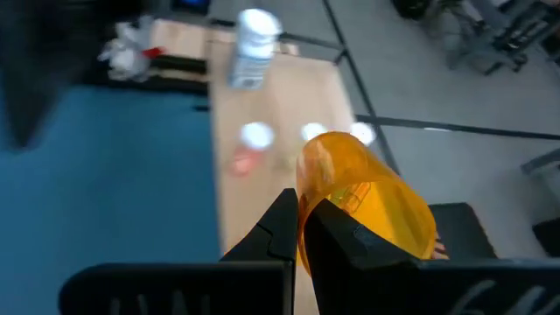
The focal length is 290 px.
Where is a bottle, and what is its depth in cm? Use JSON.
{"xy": [259, 29], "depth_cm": 29.0}
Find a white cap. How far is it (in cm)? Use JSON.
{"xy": [257, 134], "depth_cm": 25.0}
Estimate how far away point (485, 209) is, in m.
1.919
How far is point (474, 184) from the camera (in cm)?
201.3
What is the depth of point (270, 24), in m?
0.298
